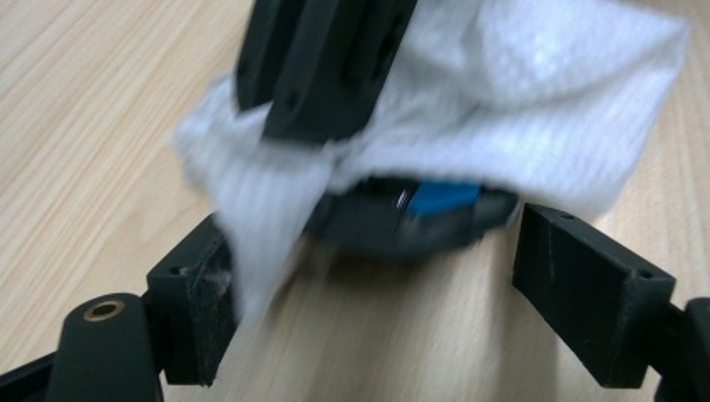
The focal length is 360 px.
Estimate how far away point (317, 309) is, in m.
0.108
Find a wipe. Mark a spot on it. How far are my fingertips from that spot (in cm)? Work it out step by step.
Where the fingertips would meet: at (386, 225), depth ≈ 11.4 cm
Wipe: at (528, 84), depth ≈ 8.7 cm
Forward = object depth − fingertip depth = 8.7 − 11.4 = -2.7 cm
Right of the fingertips ≈ 3.2 cm
Down from the fingertips ≈ -3.5 cm
Total distance = √(forward² + right² + down²) = √((-2.7)² + 3.2² + (-3.5)²) = 5.5 cm
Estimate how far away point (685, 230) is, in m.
0.104
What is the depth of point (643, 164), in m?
0.114
